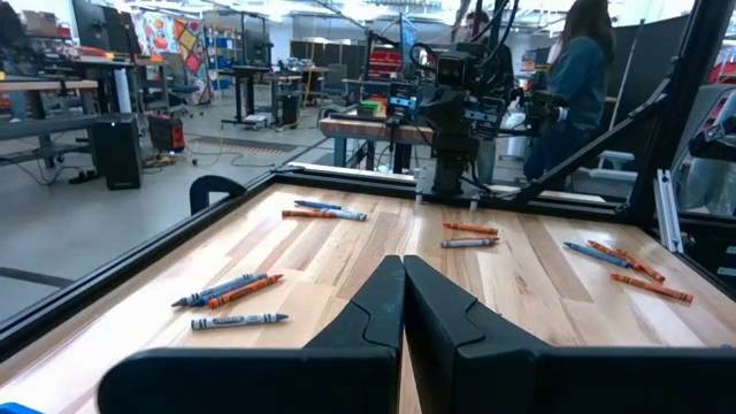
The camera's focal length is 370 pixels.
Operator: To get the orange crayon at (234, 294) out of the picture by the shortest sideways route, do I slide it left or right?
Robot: left
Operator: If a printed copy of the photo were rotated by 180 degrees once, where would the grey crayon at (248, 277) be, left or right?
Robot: right
